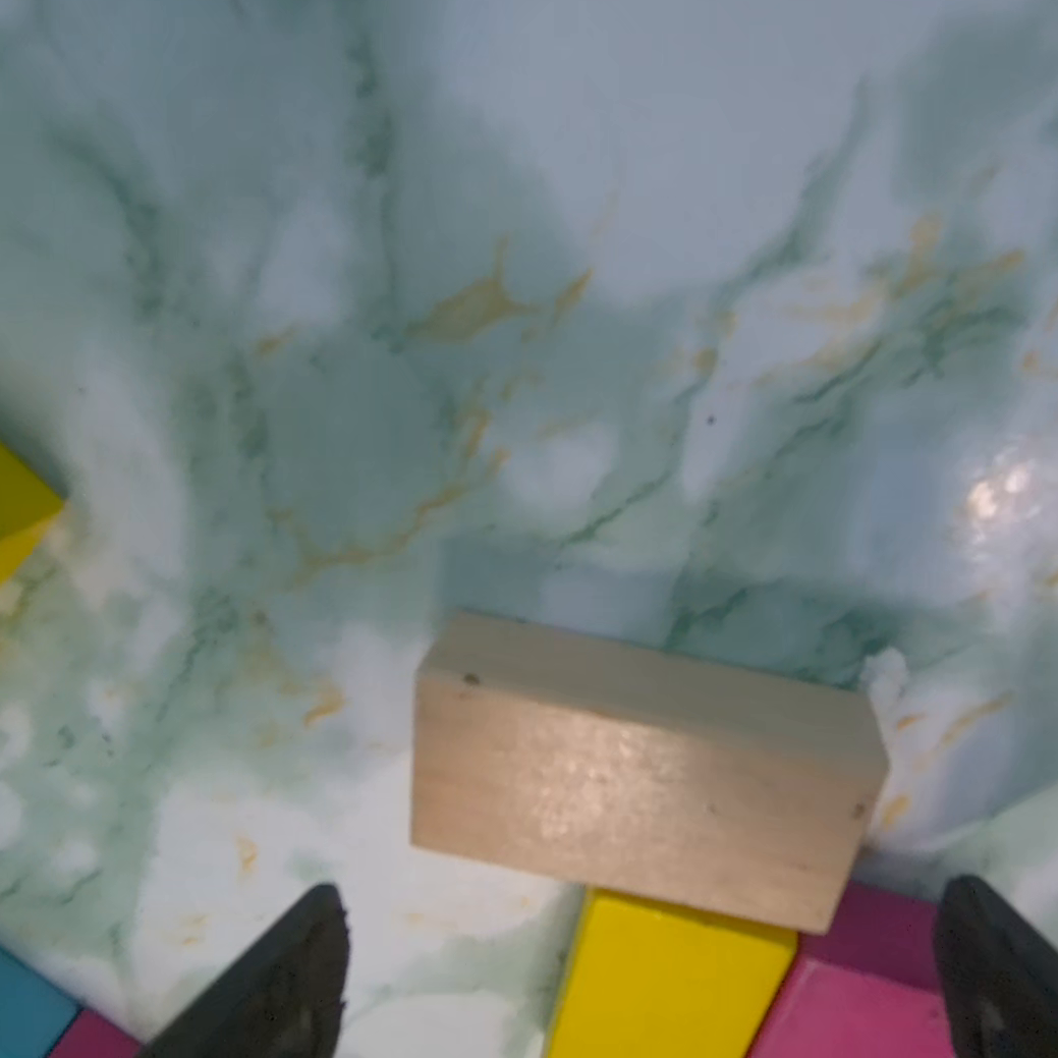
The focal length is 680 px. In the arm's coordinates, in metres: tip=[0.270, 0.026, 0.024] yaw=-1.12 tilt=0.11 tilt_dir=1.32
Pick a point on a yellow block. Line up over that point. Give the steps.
Yellow block: at (666, 1014)
Spot straight below the gripper: (629, 909)
Error right in the image ≈ 0.006 m
Error up in the image ≈ -0.021 m
Image right, in the arm's axes = (cos(yaw), sin(yaw)) = (cos(-1.12), sin(-1.12)) = (0.436, -0.900)
Image up, in the arm's axes = (-sin(yaw), cos(yaw)) = (0.900, 0.436)
Move = error right * image right + error up * image up = 0.006 * (0.436, -0.900) + (-0.021) * (0.900, 0.436) = (-0.016, -0.015) m
Target = tip + move = (0.270, 0.026) + (-0.016, -0.015) = (0.254, 0.011) m
Length of the move = sqrt((-0.016)^2 + (-0.015)^2) = 0.022 m
Lined up to begin with (within 0.02 m)? 0.022 >= 0.02, so no
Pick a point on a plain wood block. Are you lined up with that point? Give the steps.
Plain wood block: at (648, 771)
Spot straight below the gripper: (629, 909)
Error right in the image ≈ 0.003 m
Error up in the image ≈ 0.024 m
Image right, in the arm's axes = (cos(yaw), sin(yaw)) = (cos(-1.12), sin(-1.12)) = (0.436, -0.900)
Image up, in the arm's axes = (-sin(yaw), cos(yaw)) = (0.900, 0.436)
Move = error right * image right + error up * image up = 0.003 * (0.436, -0.900) + 0.024 * (0.900, 0.436) = (0.023, 0.008) m
Target = tip + move = (0.270, 0.026) + (0.023, 0.008) = (0.293, 0.034) m
Length of the move = sqrt(0.023^2 + 0.008^2) = 0.024 m
Lined up (within 0.02 m)? 0.024 >= 0.02, so no
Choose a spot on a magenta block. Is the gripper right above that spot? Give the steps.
Magenta block: at (838, 1045)
Spot straight below the gripper: (629, 909)
Error right in the image ≈ 0.032 m
Error up in the image ≈ -0.022 m
Image right, in the arm's axes = (cos(yaw), sin(yaw)) = (cos(-1.12), sin(-1.12)) = (0.436, -0.900)
Image up, in the arm's axes = (-sin(yaw), cos(yaw)) = (0.900, 0.436)
Move = error right * image right + error up * image up = 0.032 * (0.436, -0.900) + (-0.022) * (0.900, 0.436) = (-0.006, -0.038) m
Target = tip + move = (0.270, 0.026) + (-0.006, -0.038) = (0.264, -0.012) m
Length of the move = sqrt((-0.006)^2 + (-0.038)^2) = 0.038 m
Lined up (within 0.02 m)? 0.038 >= 0.02, so no
